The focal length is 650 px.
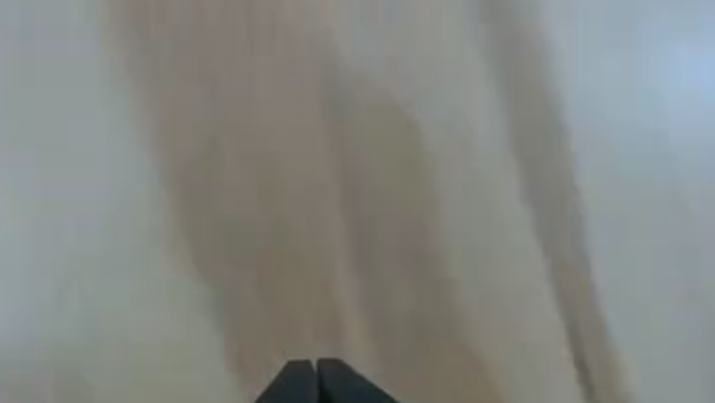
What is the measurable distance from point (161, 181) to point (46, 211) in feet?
0.092

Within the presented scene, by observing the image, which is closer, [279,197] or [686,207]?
[279,197]

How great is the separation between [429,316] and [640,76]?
8.7 centimetres

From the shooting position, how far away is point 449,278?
0.544 feet

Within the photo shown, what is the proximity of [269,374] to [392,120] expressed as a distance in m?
0.070

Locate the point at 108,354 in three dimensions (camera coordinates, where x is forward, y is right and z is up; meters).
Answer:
(0.142, -0.058, -0.036)

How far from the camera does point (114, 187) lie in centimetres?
14.8

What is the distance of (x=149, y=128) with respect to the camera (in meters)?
0.152

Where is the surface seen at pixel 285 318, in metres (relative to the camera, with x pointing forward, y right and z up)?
(0.154, -0.018, -0.028)

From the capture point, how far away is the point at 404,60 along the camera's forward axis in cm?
17.1

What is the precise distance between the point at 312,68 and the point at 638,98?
88 millimetres

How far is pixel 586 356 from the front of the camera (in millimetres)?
172

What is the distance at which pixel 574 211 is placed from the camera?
177mm

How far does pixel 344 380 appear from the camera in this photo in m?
0.095

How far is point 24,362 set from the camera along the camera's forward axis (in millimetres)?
137

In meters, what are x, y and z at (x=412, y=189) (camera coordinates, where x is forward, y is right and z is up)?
(0.167, 0.013, 0.003)

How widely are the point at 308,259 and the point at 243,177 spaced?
2.6 cm

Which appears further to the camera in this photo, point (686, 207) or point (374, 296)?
point (686, 207)

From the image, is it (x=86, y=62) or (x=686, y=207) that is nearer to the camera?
(x=86, y=62)

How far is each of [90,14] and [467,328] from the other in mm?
121

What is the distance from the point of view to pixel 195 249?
15.1cm
